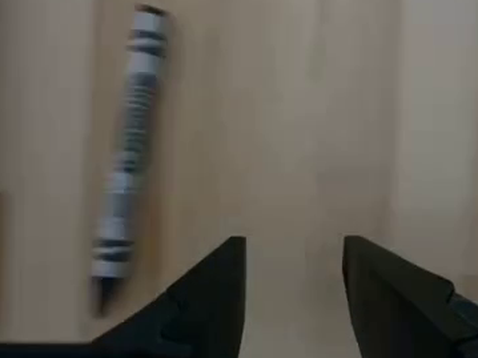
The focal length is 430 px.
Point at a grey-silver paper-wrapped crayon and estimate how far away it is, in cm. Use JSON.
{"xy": [112, 246], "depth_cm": 12.5}
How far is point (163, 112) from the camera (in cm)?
12.7
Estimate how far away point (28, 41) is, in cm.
12.9
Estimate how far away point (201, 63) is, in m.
0.13
